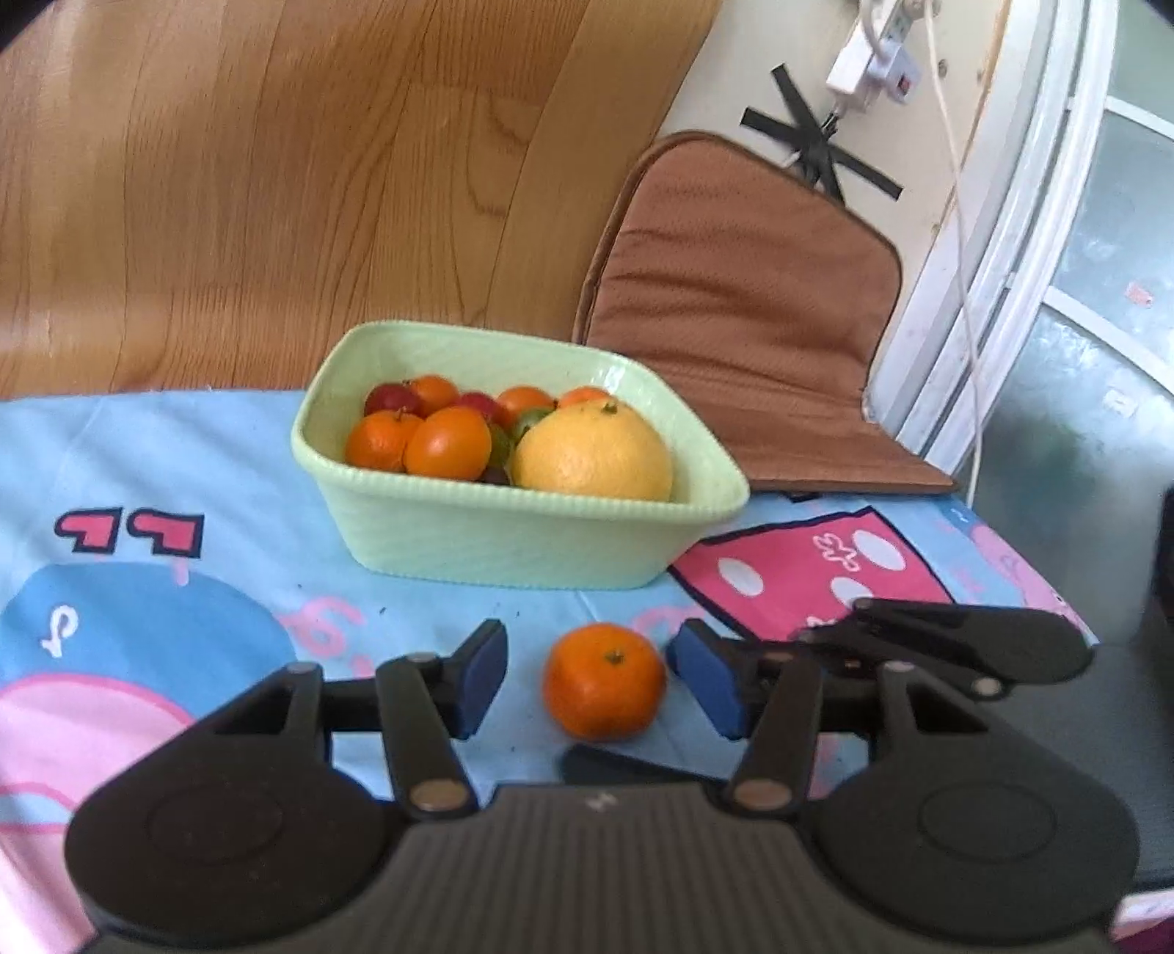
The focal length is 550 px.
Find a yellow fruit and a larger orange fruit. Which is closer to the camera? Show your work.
Yellow fruit: at (593, 448), depth: about 20.9 cm
Larger orange fruit: at (605, 674), depth: about 15.5 cm
Depths: 15.5 < 20.9
Closer: larger orange fruit
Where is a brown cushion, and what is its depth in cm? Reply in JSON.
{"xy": [727, 276], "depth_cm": 42.4}
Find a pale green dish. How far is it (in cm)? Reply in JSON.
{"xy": [425, 528], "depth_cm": 17.5}
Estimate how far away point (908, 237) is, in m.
0.511
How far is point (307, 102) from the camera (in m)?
0.225
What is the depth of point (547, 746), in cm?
15.8
